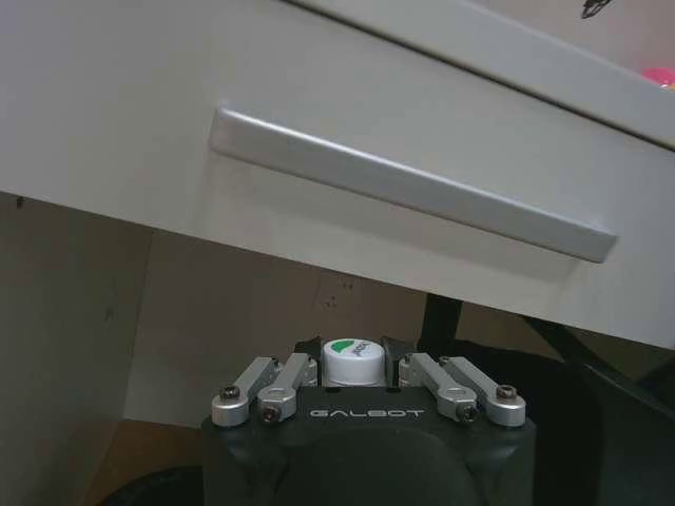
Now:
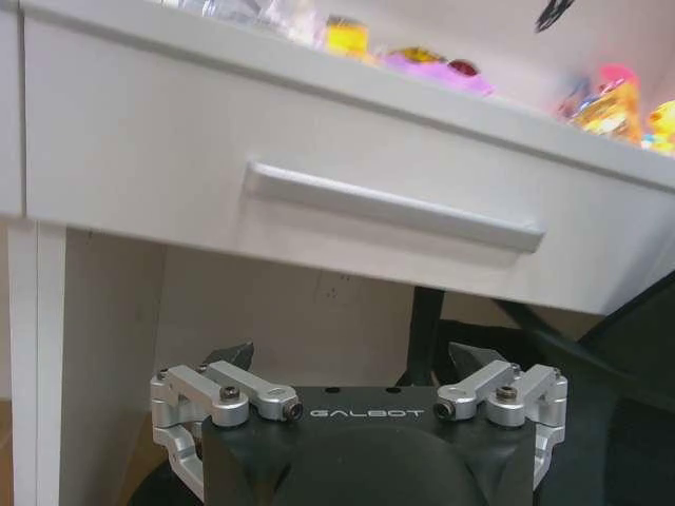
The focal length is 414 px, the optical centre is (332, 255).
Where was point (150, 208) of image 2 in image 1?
[75, 162]
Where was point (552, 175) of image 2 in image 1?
[629, 159]
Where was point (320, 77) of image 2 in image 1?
out of view
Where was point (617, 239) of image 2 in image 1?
out of view
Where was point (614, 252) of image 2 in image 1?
out of view
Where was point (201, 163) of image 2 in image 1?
[149, 104]
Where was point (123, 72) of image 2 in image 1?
out of view
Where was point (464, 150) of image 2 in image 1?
[514, 114]
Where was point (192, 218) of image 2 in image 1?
[134, 182]
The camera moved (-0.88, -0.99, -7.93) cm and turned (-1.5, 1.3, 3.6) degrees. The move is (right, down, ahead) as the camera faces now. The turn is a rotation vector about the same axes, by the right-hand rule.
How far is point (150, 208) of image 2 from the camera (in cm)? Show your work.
In image 1: (75, 162)
Lens distortion: small
Without the rotation = (75, 162) rotated by (1.5, -1.3, -3.6) degrees = (54, 166)
Shift in x = 54 − 150 = -96 px
Pixels from centre = 54 − 332 = -278 px
Depth = (focal length × move right − pixels from centre × move ahead) / shift = (414 × (-0.88) − (-278) × (-7.93)) / (-96) = (-364.32 − 2204.54) / (-96) = -2568.86 / (-96) = 26.8 cm
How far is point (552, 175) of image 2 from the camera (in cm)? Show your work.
In image 1: (629, 159)
Lens distortion: small
Without the rotation = (629, 159) rotated by (1.5, -1.3, -3.6) degrees = (610, 131)
Shift in x = 610 − 552 = 58 px
Pixels from centre = 610 − 332 = 278 px
Depth = (focal length × move right − pixels from centre × move ahead) / shift = (414 × (-0.88) − 278 × (-7.93)) / 58 = (-364.32 − (-2204.54)) / 58 = 1840.22 / 58 = 31.7 cm
